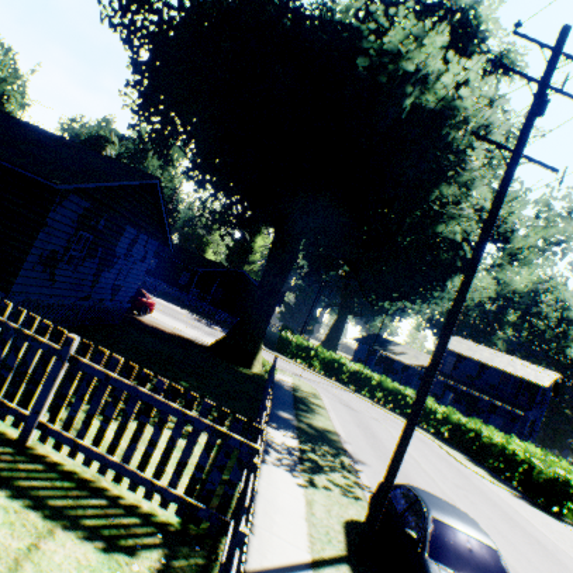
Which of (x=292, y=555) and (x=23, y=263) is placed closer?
(x=292, y=555)

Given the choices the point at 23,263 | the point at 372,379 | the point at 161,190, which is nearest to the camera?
the point at 23,263

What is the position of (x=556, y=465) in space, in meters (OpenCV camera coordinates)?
(14.69, 9.67, 27.55)

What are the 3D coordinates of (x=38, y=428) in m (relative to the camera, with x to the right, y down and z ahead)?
(-4.23, 2.40, 7.51)

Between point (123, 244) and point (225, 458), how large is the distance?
42.5 ft

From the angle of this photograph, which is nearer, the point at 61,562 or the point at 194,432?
the point at 61,562

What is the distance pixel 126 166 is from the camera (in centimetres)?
1685

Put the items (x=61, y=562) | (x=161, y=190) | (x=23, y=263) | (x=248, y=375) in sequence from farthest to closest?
(x=248, y=375) → (x=161, y=190) → (x=23, y=263) → (x=61, y=562)

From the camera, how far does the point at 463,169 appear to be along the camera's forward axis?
20289 millimetres

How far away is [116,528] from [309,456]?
8.74 m

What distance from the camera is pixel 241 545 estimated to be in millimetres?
5474

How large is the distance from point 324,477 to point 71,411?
7996mm

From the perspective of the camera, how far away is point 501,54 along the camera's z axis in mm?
26972

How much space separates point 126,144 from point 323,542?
70.7 metres

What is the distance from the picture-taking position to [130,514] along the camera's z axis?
23.3 feet

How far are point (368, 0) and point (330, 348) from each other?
6082 cm

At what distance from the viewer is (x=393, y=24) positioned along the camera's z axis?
2620cm

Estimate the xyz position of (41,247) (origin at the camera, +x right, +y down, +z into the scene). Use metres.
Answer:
(-7.24, -1.17, 12.57)

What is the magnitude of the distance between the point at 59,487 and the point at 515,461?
29834 mm

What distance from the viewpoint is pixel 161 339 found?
23.0m

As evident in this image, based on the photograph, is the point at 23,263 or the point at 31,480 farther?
the point at 23,263

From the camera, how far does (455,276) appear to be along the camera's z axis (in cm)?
3220

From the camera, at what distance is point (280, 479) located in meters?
11.5
